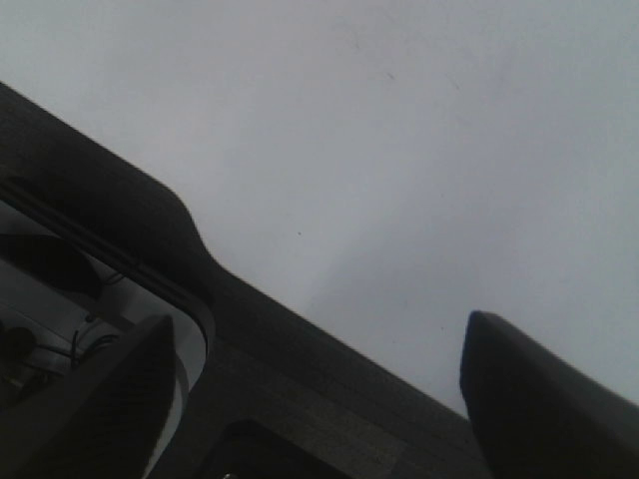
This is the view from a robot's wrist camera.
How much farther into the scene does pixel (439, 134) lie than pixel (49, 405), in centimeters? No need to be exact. 24 cm.
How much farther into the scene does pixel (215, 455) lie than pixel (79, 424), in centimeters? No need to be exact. 23 cm.
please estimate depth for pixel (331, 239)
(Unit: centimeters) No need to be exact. Its depth is about 32 cm.
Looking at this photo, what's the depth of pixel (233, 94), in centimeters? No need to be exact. Approximately 31 cm.
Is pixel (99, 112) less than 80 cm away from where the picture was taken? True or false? true
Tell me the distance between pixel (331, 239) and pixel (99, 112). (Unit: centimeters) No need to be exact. roughly 16 cm
